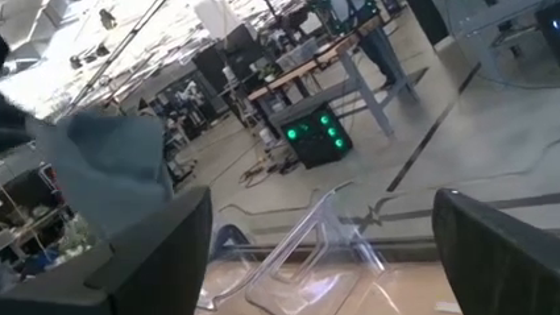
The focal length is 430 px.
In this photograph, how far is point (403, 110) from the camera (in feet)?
12.182

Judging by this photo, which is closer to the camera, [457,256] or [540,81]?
[457,256]

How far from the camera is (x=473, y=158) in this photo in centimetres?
240.7

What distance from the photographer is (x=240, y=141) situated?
4.593 m

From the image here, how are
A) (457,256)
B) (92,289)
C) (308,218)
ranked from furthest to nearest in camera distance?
(308,218), (457,256), (92,289)

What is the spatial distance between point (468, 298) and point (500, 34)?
3.457 metres

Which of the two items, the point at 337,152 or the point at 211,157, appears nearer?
the point at 337,152

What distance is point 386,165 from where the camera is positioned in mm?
2990

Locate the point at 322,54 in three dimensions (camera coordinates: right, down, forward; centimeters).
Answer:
(33.1, -80.9, 334.2)

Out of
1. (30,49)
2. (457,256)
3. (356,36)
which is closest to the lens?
(457,256)

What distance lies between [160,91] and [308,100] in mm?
1786

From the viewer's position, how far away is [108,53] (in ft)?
14.016

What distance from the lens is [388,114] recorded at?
12.739ft

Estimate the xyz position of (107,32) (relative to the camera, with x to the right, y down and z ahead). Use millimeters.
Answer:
(-1700, -1236, 4198)

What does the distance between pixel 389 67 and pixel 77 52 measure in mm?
2993

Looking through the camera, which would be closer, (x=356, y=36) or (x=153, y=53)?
(x=356, y=36)

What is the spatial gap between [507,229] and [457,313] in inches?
12.37

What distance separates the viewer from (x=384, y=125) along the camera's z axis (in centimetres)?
345.7

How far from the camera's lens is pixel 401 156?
9.759ft

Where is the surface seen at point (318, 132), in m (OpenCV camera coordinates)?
(0.313, -0.208, 3.514)

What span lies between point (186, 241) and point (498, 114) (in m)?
3.002

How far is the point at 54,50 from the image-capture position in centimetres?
413.5

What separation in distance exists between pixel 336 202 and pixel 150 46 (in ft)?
14.010
